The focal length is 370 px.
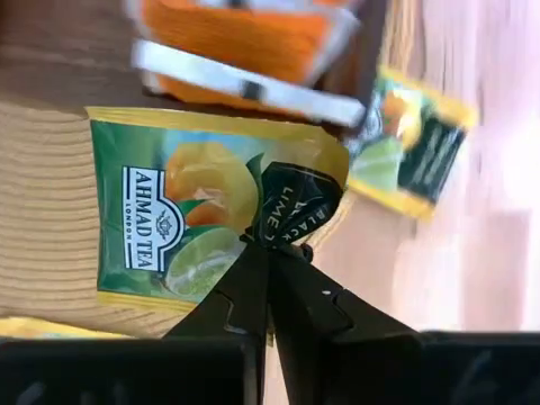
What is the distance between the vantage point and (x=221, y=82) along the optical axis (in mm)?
100

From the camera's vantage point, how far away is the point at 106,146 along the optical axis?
3.90 inches

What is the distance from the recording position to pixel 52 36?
161 mm

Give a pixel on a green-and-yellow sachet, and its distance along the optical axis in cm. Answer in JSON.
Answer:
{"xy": [207, 208], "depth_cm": 10.4}

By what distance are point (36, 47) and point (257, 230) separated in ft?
0.47

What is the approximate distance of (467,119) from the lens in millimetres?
217

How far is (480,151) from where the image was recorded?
8.79 inches

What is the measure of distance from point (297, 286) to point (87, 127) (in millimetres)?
145

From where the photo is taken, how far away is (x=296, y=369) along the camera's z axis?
0.08 metres

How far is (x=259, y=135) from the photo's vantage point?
0.331 feet

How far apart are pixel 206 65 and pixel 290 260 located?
0.06 meters

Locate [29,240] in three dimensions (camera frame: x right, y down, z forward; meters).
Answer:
(-0.119, 0.019, 0.170)

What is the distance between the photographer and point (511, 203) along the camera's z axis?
0.758 ft

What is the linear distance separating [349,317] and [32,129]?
0.567ft

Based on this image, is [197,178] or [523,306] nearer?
[197,178]

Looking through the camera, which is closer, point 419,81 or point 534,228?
point 419,81

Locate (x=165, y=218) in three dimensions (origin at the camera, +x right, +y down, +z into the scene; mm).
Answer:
(-30, 5, 103)

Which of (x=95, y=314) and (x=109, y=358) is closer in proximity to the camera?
(x=109, y=358)
